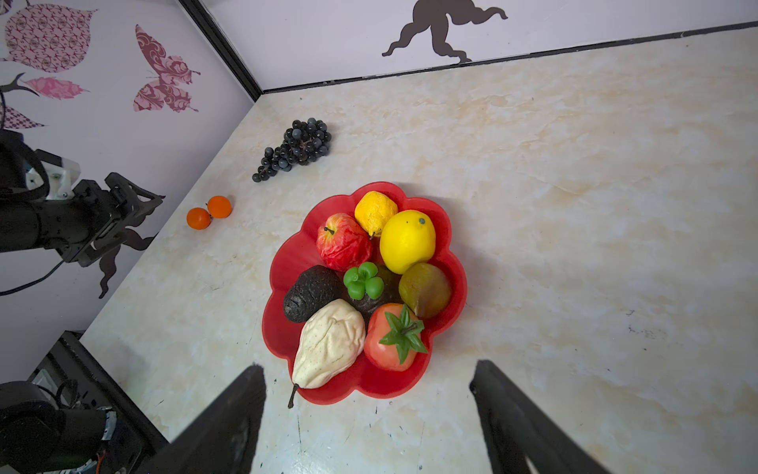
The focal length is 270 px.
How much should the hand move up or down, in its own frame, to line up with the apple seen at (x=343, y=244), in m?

The gripper should go 0.074 m down.

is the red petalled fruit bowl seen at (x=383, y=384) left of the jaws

No.

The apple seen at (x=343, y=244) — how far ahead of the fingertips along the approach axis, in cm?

It's 22.2 cm.

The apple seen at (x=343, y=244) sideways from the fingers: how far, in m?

Best guess: 0.034 m to the left.

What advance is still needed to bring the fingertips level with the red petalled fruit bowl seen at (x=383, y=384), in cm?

About 10.3 cm along the axis.

